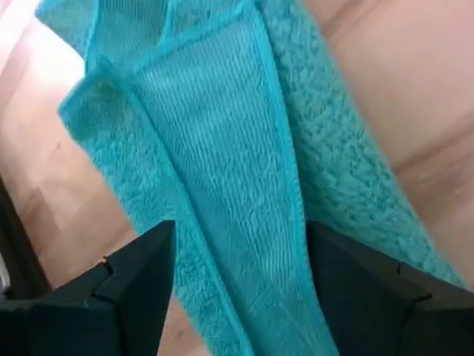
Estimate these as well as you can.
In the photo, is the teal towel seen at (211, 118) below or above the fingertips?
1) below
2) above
2
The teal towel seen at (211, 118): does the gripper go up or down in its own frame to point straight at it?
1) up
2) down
1
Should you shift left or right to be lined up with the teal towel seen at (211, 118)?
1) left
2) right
1
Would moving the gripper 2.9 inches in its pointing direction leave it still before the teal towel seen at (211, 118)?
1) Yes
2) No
2
